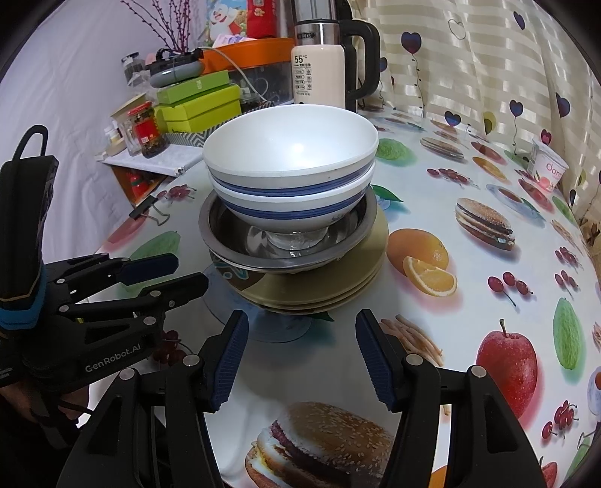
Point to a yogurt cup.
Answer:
(548,165)

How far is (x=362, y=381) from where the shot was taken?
0.13 metres

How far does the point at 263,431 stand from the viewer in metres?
0.12

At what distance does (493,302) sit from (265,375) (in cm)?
20.4

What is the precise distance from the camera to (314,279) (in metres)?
0.15

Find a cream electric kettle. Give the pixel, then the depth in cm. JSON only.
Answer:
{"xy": [319, 75], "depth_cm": 34.4}

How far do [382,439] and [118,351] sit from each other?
15.6 centimetres

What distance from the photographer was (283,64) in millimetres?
490

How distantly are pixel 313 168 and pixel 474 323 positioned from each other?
174 mm

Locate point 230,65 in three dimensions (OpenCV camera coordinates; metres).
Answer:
(-0.179, -0.489, 0.426)

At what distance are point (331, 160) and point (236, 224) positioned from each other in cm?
9.1

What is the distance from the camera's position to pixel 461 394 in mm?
56

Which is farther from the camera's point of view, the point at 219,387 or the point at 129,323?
the point at 129,323

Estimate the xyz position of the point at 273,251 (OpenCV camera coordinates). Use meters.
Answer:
(-0.021, -0.003, 0.179)

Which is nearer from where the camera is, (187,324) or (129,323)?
(129,323)

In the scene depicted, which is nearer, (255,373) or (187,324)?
(255,373)

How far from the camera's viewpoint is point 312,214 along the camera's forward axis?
119mm

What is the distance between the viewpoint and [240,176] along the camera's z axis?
10.1 cm

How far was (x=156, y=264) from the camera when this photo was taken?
0.16 m
